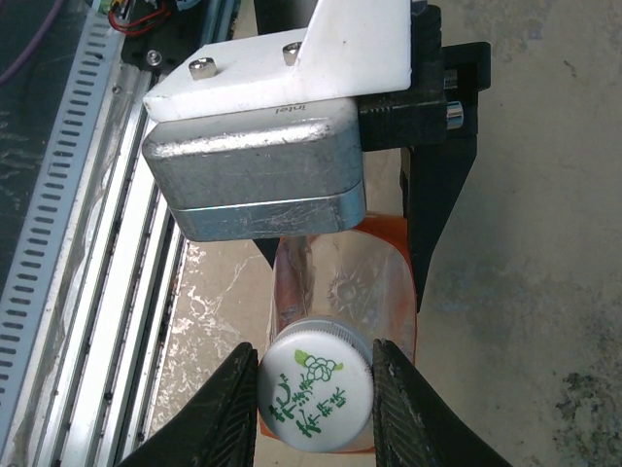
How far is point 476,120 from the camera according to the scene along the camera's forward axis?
0.390ft

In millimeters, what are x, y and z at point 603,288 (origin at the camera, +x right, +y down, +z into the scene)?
(292, 57, 376)

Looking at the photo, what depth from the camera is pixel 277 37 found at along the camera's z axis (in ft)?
0.295

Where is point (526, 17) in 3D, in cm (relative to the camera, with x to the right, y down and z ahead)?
(24.2, -24.0, 42.4)

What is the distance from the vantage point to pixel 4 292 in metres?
0.345

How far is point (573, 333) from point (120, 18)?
551 millimetres

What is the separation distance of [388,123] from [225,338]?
316 mm

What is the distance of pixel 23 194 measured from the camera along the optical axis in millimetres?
360

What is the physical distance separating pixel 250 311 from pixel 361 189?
0.300 m

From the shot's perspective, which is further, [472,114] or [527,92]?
[527,92]

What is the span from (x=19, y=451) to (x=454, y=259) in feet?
1.391

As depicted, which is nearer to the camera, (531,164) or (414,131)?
(414,131)

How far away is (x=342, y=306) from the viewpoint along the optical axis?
14.5cm

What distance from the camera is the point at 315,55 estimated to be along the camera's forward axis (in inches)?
2.56

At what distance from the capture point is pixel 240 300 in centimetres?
35.5

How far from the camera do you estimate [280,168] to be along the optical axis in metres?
0.067

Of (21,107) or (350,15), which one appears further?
(21,107)

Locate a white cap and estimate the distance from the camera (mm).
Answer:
(316,397), 89 mm
